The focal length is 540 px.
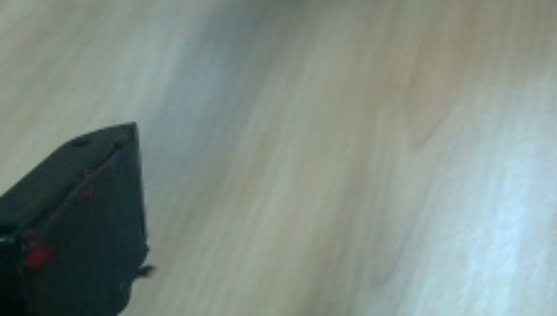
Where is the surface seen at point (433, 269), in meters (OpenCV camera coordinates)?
(0.056, 0.040, 0.192)

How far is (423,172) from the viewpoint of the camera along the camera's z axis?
208mm

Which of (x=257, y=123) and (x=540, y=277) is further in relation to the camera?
(x=257, y=123)

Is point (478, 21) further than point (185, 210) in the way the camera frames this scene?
Yes

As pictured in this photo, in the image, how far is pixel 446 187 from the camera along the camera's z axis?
20.6cm

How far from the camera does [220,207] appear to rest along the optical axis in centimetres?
20.4

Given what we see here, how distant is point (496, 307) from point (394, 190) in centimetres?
5.5

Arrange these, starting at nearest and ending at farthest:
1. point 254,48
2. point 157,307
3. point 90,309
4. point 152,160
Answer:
point 90,309 < point 157,307 < point 152,160 < point 254,48

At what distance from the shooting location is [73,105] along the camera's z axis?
22.2 cm

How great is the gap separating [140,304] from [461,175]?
0.420 ft

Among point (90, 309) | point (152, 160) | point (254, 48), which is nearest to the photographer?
point (90, 309)

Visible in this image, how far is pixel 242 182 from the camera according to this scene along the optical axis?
0.681ft

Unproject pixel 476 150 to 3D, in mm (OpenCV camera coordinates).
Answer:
(80, -3, 212)

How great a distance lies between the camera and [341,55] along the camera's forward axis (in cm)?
23.2

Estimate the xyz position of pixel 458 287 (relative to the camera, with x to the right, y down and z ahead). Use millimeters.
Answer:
(64, 46, 190)

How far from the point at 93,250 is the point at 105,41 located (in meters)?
0.18

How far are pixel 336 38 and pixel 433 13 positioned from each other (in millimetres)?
48

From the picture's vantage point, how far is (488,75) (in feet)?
0.75

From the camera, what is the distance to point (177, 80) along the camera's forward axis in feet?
0.74

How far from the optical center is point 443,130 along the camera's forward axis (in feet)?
0.71

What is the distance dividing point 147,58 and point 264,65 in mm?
50

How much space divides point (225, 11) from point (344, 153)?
0.09 meters

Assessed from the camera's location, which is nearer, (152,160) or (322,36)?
(152,160)
